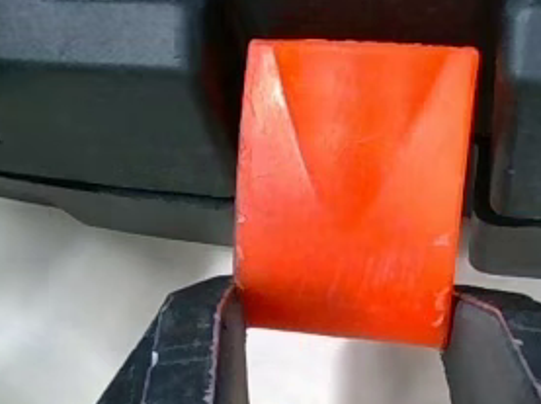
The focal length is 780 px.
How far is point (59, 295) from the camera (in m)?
0.15
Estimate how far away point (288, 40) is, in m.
0.09
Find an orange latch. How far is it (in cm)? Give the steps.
Location: (358, 127)
Endpoints: (336, 335), (363, 44)
Size in the image = √((363 - 336)² + (335 - 44)²) = 292 px
Physical size ≈ 3.7 cm
Distance = focal length × physical size / size in the image = 780 × 3.7 / 292 = 9.9 cm
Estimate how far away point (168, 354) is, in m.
0.08
